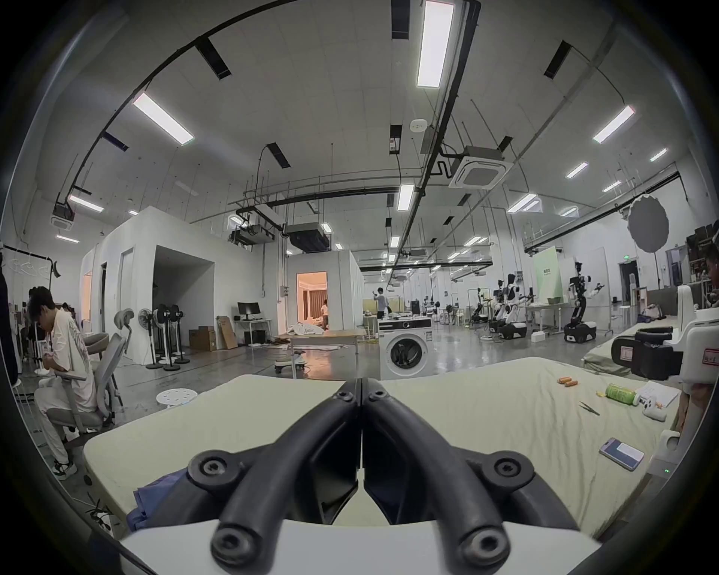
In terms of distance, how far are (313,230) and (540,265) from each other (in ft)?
21.323

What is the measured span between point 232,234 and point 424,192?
5.766 metres

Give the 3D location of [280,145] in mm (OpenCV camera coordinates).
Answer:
(-2129, -3810, 4582)

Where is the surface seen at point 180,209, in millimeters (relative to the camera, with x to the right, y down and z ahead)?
(-7373, -3199, 6260)

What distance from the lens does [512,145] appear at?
414.7 centimetres

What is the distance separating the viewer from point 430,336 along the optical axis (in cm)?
218.5

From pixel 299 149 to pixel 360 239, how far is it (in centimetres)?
499.1

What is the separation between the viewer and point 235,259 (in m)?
5.732

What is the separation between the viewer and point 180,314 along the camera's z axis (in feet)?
10.344

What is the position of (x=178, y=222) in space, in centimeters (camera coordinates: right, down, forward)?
(-415.2, -148.0, 352.3)

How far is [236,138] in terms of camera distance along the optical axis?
12.903 ft

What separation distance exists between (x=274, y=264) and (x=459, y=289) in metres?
7.316

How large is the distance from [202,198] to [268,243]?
11.222 ft

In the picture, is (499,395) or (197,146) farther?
(197,146)

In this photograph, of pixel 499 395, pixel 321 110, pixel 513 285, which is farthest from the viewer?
pixel 513 285

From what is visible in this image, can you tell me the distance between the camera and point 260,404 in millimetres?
788

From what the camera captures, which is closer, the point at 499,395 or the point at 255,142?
the point at 499,395

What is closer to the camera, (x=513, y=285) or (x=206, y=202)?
(x=513, y=285)

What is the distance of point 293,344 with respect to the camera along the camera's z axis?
2247 mm

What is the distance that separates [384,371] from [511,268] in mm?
6471

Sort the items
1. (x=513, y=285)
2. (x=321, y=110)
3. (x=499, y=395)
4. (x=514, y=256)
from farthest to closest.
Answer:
1. (x=514, y=256)
2. (x=513, y=285)
3. (x=321, y=110)
4. (x=499, y=395)

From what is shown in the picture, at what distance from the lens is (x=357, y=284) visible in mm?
8129

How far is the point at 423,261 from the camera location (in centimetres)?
897.5
